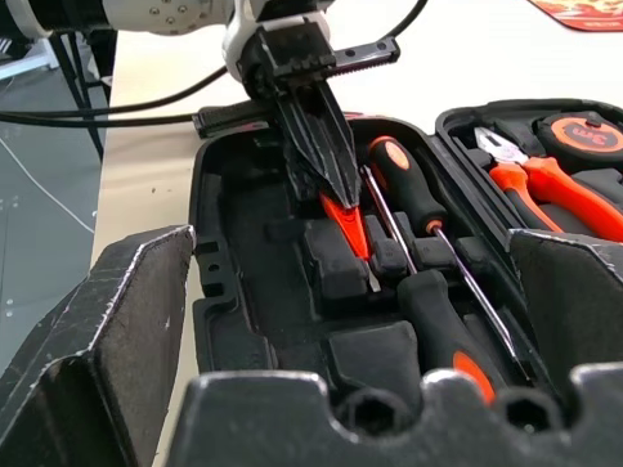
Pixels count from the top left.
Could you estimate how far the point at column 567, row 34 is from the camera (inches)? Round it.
Somewhere near 22 in.
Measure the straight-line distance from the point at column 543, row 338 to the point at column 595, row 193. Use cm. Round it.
Estimated: 21 cm.
